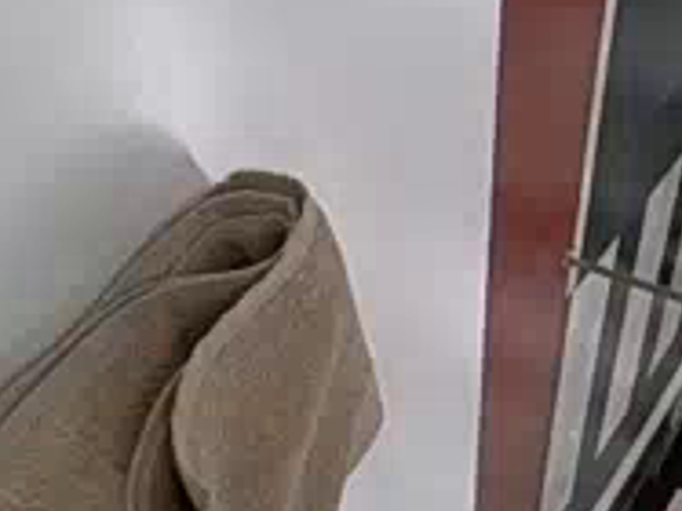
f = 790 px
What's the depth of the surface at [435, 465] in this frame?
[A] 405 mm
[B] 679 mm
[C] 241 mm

[B] 679 mm

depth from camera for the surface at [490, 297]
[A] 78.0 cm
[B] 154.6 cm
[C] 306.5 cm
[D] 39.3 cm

[C] 306.5 cm

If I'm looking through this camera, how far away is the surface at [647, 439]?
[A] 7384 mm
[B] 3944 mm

[A] 7384 mm

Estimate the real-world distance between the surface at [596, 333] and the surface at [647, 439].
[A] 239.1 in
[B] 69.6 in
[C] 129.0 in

[C] 129.0 in

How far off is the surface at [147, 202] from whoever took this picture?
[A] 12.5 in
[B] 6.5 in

[A] 12.5 in

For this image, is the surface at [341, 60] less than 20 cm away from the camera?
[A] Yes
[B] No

[B] No

